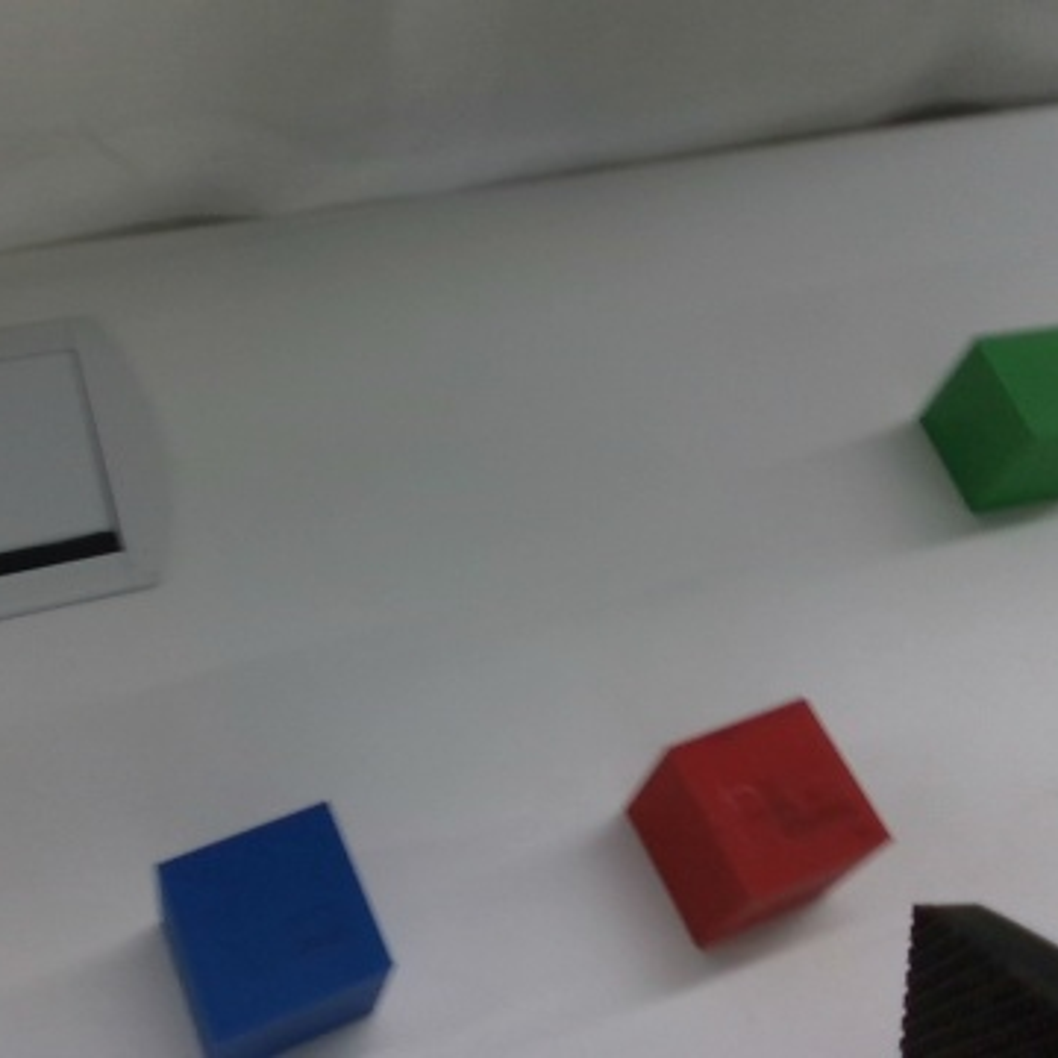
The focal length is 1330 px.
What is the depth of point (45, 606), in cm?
43.8
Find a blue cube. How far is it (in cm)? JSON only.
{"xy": [274, 927], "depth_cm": 34.1}
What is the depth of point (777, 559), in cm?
45.9
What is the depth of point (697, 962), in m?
0.39
